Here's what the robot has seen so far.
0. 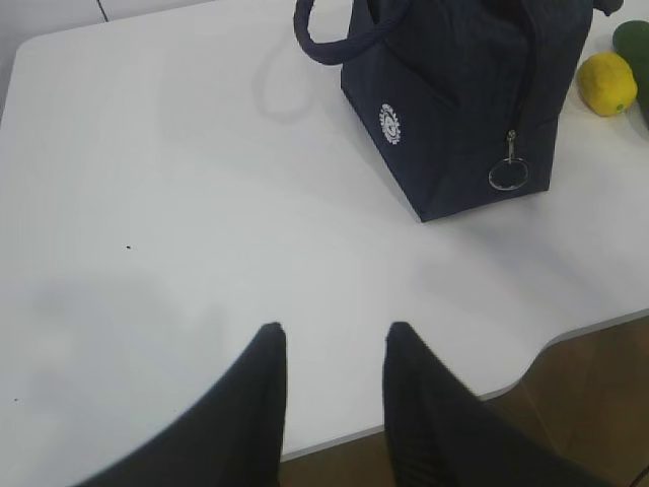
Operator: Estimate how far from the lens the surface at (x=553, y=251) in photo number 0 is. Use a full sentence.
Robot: The surface at (x=553, y=251) in photo number 0 is at a depth of 0.415 m.
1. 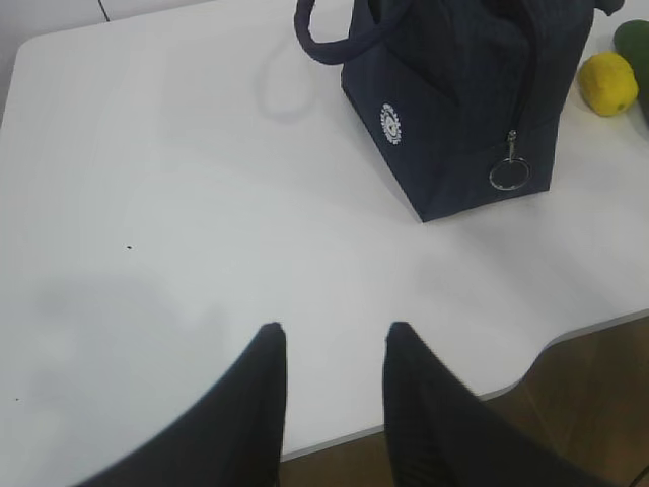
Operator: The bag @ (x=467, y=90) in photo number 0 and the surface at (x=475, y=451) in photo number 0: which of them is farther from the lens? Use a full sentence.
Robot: Given the bag @ (x=467, y=90) in photo number 0 and the surface at (x=475, y=451) in photo number 0, the farther one from the lens is the bag @ (x=467, y=90) in photo number 0.
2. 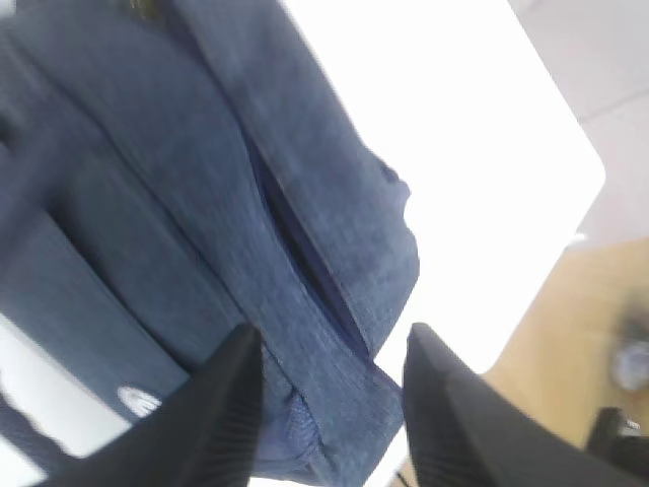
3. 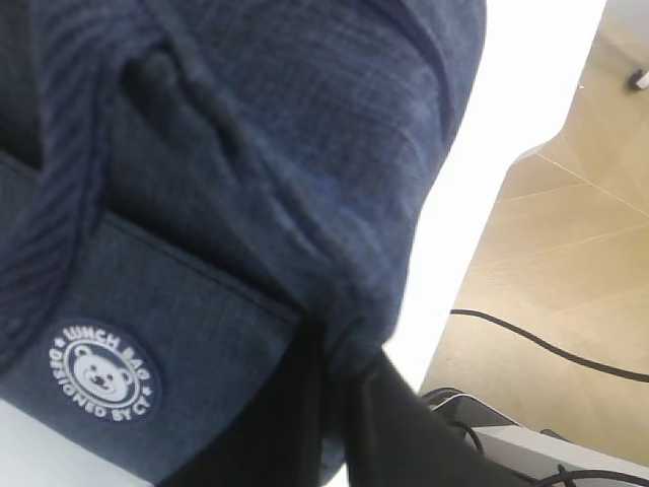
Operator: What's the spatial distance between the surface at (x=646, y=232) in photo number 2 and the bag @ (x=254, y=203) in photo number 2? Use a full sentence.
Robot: The actual distance between the surface at (x=646, y=232) in photo number 2 and the bag @ (x=254, y=203) in photo number 2 is close to 1.872 m.
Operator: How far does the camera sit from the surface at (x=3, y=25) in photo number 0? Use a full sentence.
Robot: Seen from the camera, the surface at (x=3, y=25) in photo number 0 lies at a depth of 0.619 m.
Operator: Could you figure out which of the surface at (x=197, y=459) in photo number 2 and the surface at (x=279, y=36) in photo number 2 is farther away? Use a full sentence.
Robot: Ranking the surface at (x=197, y=459) in photo number 2 and the surface at (x=279, y=36) in photo number 2 by depth, the farther comes out as the surface at (x=279, y=36) in photo number 2.
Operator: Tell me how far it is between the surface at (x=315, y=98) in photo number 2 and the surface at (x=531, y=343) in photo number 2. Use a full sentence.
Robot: The estimated distance from the surface at (x=531, y=343) in photo number 2 to the surface at (x=315, y=98) in photo number 2 is 1.650 m.
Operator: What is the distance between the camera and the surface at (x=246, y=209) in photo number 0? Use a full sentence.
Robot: The distance between the camera and the surface at (x=246, y=209) in photo number 0 comes out to 0.458 m.
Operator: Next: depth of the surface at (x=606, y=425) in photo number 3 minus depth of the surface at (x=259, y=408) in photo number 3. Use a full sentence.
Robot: The camera's distance to the surface at (x=606, y=425) in photo number 3 is greater than its distance to the surface at (x=259, y=408) in photo number 3 by 0.990 m.
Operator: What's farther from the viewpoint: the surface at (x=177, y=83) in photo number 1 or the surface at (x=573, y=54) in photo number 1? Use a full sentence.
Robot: Comparing the surface at (x=573, y=54) in photo number 1 and the surface at (x=177, y=83) in photo number 1, the more distant object is the surface at (x=177, y=83) in photo number 1.
